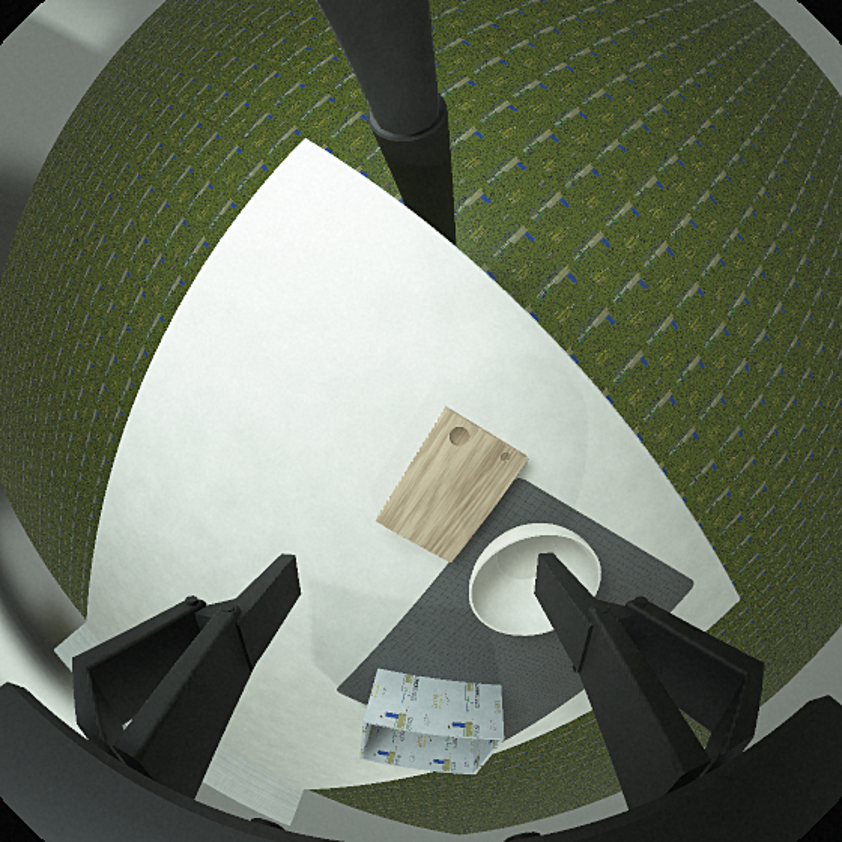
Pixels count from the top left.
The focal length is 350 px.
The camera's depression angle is 76 degrees.
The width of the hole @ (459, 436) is 2.1 centimetres.
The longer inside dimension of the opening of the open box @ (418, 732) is 19.5 centimetres.
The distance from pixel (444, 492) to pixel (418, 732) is 51.7 centimetres.
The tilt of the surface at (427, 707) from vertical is 0 degrees.
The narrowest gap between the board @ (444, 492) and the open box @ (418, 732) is 25.9 centimetres.
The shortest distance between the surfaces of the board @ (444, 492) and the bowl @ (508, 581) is 2.3 centimetres.
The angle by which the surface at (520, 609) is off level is 64 degrees.
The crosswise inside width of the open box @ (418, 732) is 16.1 centimetres.
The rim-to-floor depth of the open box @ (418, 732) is 10.3 centimetres.
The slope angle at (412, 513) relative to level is 0 degrees.
